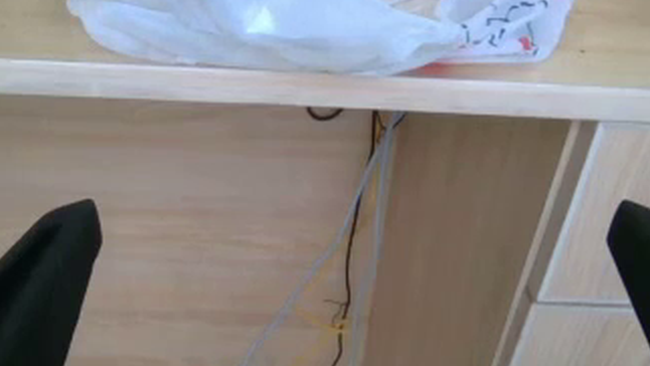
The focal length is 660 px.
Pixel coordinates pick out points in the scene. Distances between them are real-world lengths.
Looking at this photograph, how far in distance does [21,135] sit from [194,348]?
17.26 inches

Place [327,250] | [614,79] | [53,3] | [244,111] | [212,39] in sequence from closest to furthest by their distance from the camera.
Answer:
[212,39], [614,79], [53,3], [244,111], [327,250]

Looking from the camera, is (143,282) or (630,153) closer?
(630,153)

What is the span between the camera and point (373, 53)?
0.284 meters

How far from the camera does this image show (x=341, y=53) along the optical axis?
0.281 meters

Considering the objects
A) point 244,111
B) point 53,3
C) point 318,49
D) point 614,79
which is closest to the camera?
point 318,49

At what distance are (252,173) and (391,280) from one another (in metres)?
0.237

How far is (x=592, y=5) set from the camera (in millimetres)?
452

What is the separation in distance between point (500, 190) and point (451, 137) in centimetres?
13.3

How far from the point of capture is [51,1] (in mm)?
406

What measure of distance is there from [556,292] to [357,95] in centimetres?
20.1

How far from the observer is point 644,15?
44.1 centimetres

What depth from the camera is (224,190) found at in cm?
90.0

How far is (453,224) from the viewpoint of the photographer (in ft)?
1.883

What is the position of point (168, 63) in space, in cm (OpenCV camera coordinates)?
(-8.0, -5.9, 33.3)

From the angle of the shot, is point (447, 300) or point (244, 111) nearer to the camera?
point (447, 300)

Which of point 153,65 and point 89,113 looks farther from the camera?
point 89,113

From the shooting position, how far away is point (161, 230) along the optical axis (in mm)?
935

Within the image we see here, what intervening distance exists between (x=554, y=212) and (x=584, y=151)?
0.045 m

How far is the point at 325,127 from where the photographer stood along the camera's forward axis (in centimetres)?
85.1

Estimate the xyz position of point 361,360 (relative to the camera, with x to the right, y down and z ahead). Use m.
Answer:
(0.057, 0.289, 1.027)

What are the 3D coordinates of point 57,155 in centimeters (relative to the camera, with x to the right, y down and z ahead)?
(-36.2, -3.5, 87.3)
